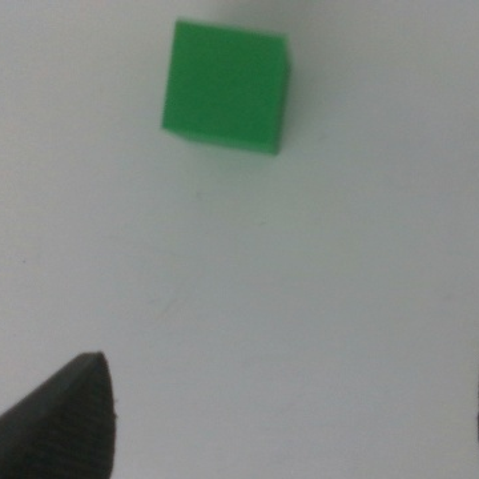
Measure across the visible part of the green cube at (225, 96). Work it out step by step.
Real span: about 5.1 cm
Edges: (218, 143), (236, 28)
Span in pixels = sqrt((236 - 218)^2 + (143 - 28)^2) = 116 px
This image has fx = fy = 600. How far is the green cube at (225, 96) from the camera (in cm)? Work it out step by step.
Depth = focal length * real span / span in pixels = 600 * 5.1 / 116 = 26.4 cm
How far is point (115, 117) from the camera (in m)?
0.322
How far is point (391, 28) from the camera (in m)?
0.309
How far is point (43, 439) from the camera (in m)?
0.088
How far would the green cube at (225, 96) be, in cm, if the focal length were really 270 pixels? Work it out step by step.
Depth = focal length * real span / span in pixels = 270 * 5.1 / 116 = 11.9 cm
